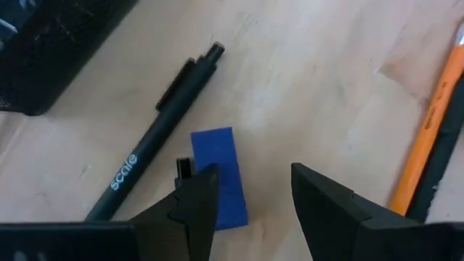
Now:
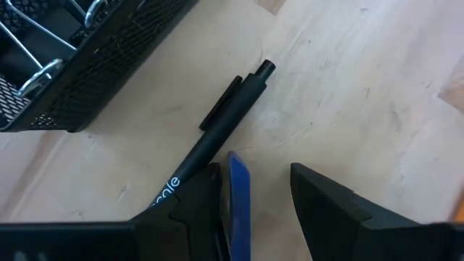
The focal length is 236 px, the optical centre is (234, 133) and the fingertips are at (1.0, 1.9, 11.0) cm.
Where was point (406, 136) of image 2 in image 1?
[352, 110]
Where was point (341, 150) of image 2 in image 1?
[291, 124]
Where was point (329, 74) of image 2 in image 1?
[277, 53]
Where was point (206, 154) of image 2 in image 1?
[162, 131]
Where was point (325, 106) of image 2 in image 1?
[275, 83]
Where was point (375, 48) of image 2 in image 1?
[317, 30]
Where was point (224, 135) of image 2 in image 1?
[180, 114]
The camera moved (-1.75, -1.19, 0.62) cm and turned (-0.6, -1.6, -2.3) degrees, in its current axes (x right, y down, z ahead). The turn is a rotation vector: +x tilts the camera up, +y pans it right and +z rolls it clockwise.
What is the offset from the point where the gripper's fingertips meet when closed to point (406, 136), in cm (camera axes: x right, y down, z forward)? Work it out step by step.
Same point in image 1: (352, 110)
Lens distortion: small
Corrected for the turn = (352, 110) rotated by (0.6, 1.6, 2.3) degrees = (361, 112)
Parallax in x = 361 - 406 = -45 px
Pixels from centre = 361 - 234 = 127 px
Depth = (focal length * move right - pixels from centre * move ahead) / parallax = (236 * (-1.75) - 127 * 0.62) / (-45) = (-413 - 78.74) / (-45) = -491.74 / (-45) = 10.9 cm
Right of the camera ~ 8.1 cm
Down from the camera ~ 0.2 cm
Offset = (right, down, depth) - fingertips = (8.1, 0.2, 10.9) - (1.0, 1.9, 11.0) = (7.1, -1.7, -0.1) cm
If I closed now, would that point be between the fingertips? no
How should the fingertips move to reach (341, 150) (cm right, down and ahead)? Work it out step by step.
Same point in image 1: (291, 124)
Lens distortion: small
Corrected for the turn = (291, 124) rotated by (0.6, 1.6, 2.3) degrees = (298, 124)
Parallax in x = 298 - 341 = -43 px
Pixels from centre = 298 - 234 = 64 px
Depth = (focal length * move right - pixels from centre * move ahead) / parallax = (236 * (-1.75) - 64 * 0.62) / (-43) = (-413 - 39.68) / (-43) = -452.68 / (-43) = 10.5 cm
Right of the camera = (x - centre x) * depth / focal length = (341 - 234) * 10.5 / 236 = 4.8 cm
Down from the camera = (y - centre y) * depth / focal length = (150 - 133) * 10.5 / 236 = 0.8 cm
Offset = (right, down, depth) - fingertips = (4.8, 0.8, 10.5) - (1.0, 1.9, 11.0) = (3.8, -1.1, -0.5) cm
If I closed now, would that point be between the fingertips? maybe
